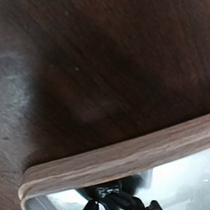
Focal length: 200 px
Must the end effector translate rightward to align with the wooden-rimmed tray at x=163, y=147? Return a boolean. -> True
